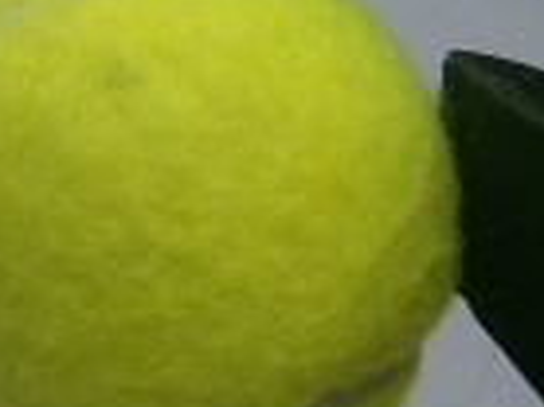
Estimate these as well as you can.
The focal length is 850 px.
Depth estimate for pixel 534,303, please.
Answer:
Approx. 10.0 cm
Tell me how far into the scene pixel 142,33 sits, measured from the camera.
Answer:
Approx. 8.8 cm
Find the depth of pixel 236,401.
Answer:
Approx. 8.9 cm
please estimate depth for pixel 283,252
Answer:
Approx. 8.8 cm
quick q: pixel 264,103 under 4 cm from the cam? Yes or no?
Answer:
No
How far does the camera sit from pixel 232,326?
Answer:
Approx. 8.7 cm
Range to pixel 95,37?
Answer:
Approx. 8.8 cm
